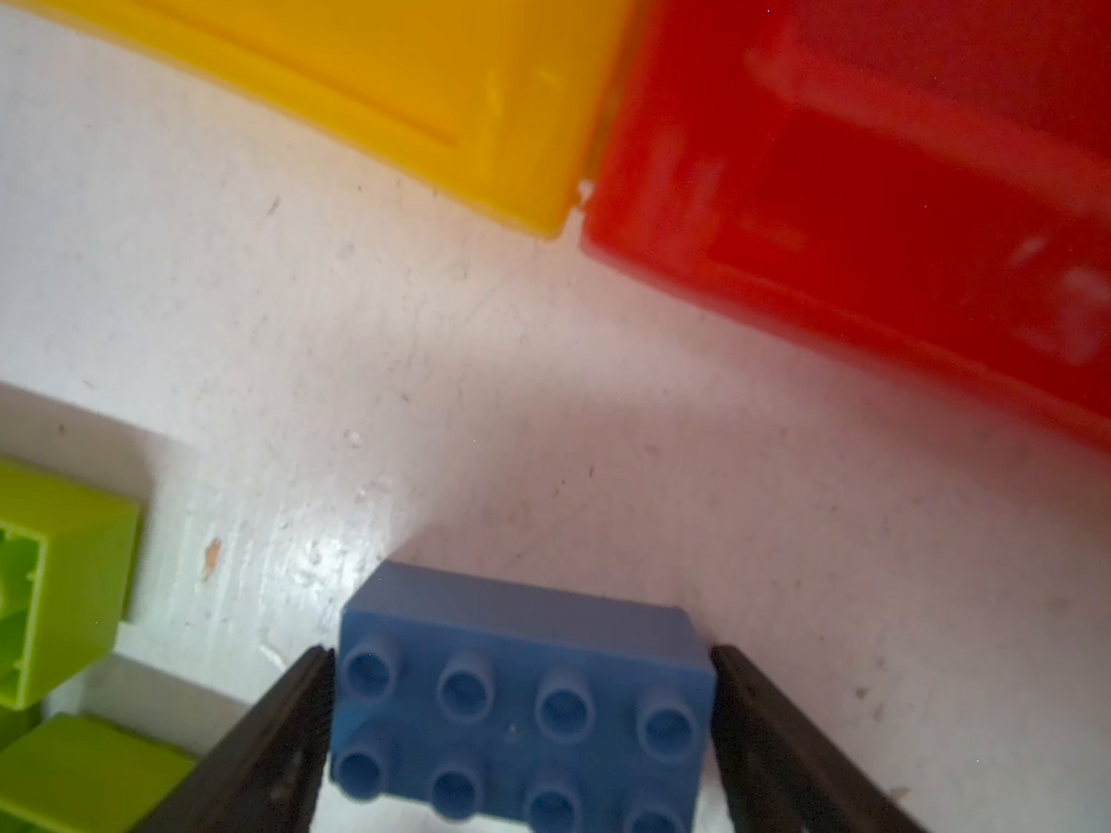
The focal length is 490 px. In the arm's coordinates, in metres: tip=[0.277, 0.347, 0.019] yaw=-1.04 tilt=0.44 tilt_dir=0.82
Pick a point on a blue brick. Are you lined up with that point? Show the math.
Blue brick: at (525, 701)
Spot straight below the gripper: (511, 673)
Offset right in the image: about 0.004 m
Offset up in the image: about 0.002 m
Image right, in the arm's axes = (cos(yaw), sin(yaw)) = (cos(-1.04), sin(-1.04)) = (0.506, -0.862)
Image up, in the arm's axes = (-sin(yaw), cos(yaw)) = (0.862, 0.506)
Move = offset right * image right + offset up * image up = 0.004 * (0.506, -0.862) + 0.002 * (0.862, 0.506) = (0.004, -0.002) m
Goal = tip + move = (0.277, 0.347) + (0.004, -0.002) = (0.281, 0.345) m
Length of the move = sqrt(0.004^2 + (-0.002)^2) = 0.004 m
Lined up (within 0.02 m)? 0.004 < 0.02, so yes
